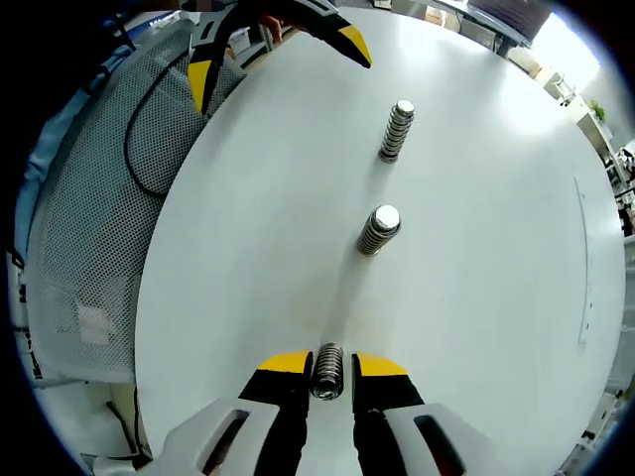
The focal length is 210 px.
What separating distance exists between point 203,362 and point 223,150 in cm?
19.4

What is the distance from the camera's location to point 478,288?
13.8 centimetres

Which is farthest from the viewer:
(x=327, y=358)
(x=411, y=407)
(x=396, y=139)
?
(x=396, y=139)

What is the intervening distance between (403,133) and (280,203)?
0.346 feet

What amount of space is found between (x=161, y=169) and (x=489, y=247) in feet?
1.15

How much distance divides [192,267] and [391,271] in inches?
6.19

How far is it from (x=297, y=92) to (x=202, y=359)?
0.905 ft

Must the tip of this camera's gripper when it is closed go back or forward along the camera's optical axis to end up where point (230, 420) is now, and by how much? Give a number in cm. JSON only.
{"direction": "back", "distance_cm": 8.1}

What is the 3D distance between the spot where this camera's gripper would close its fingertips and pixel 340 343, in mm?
12

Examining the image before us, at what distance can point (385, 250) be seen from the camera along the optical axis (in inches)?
5.76

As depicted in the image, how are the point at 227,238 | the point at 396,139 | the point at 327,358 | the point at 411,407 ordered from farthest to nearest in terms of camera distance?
1. the point at 227,238
2. the point at 396,139
3. the point at 327,358
4. the point at 411,407

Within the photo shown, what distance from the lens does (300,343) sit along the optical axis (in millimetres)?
137

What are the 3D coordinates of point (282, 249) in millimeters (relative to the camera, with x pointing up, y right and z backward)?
(2, -32, -149)

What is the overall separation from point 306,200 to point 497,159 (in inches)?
8.42

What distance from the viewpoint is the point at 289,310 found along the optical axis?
0.14 metres

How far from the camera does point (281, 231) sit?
5.97 inches

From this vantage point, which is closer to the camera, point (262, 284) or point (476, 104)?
point (262, 284)

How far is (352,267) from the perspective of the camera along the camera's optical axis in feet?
0.48

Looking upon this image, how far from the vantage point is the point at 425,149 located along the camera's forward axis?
0.527 feet

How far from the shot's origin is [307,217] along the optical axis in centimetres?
15.3

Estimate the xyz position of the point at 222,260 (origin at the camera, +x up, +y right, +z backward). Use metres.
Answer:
(-0.006, -0.081, -0.150)

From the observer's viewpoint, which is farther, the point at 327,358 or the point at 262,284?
the point at 262,284

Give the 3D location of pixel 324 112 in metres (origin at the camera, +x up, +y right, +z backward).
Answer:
(0.135, -0.002, -0.172)

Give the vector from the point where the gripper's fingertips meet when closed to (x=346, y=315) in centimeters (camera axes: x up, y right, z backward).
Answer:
(1.8, 0.9, -1.4)

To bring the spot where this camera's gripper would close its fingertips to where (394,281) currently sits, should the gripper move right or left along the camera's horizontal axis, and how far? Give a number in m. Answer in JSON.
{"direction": "right", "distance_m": 0.043}

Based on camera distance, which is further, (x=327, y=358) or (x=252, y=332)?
(x=252, y=332)

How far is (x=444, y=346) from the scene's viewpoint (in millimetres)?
131
